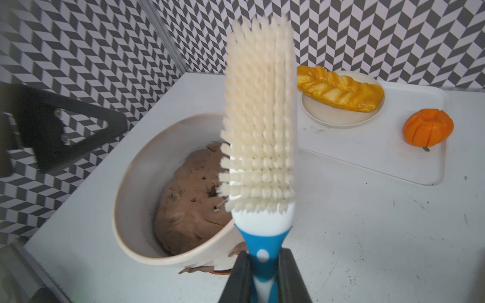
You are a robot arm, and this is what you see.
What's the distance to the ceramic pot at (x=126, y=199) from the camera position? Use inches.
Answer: ~9 inches
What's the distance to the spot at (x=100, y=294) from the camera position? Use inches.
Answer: ~12 inches
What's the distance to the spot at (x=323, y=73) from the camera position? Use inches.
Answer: ~17 inches
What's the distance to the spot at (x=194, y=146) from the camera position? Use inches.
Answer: ~12 inches
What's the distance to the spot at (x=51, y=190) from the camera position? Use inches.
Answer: ~18 inches
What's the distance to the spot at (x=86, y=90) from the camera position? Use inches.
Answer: ~20 inches
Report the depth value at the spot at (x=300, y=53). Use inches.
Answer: ~20 inches
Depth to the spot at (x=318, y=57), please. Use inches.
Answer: ~19 inches
